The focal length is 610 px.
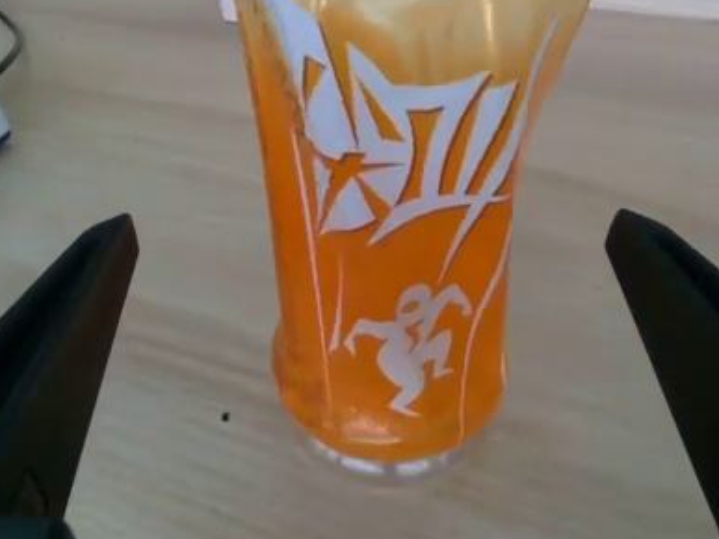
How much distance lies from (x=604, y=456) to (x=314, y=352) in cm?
10.4

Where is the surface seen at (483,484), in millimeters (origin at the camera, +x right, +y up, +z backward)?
(38, -66, -188)

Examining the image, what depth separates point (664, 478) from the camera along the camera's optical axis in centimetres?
18.9

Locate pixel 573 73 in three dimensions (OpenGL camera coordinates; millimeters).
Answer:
(125, 115, -357)

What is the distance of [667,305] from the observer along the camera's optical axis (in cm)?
10.6

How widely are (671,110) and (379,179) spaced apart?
11.06 inches

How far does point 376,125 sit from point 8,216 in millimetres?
251

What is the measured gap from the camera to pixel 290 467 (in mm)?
193

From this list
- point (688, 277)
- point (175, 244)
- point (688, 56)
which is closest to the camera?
point (688, 277)

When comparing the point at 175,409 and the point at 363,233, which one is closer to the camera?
the point at 363,233

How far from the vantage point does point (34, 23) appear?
44.7cm

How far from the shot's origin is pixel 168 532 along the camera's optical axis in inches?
7.07

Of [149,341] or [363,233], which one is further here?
[149,341]

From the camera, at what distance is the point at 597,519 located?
7.12 inches

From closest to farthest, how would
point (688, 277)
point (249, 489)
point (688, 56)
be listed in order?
point (688, 277)
point (249, 489)
point (688, 56)

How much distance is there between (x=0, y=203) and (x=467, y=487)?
0.840 ft

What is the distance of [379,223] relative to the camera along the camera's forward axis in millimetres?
119

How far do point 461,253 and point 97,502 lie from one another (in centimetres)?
14.1

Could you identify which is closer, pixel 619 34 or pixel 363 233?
pixel 363 233

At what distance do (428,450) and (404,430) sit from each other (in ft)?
0.042

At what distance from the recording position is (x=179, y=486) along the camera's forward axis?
0.189 meters

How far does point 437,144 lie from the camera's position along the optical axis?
4.22 inches

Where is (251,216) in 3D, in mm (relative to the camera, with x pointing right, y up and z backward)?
(-50, 25, -280)
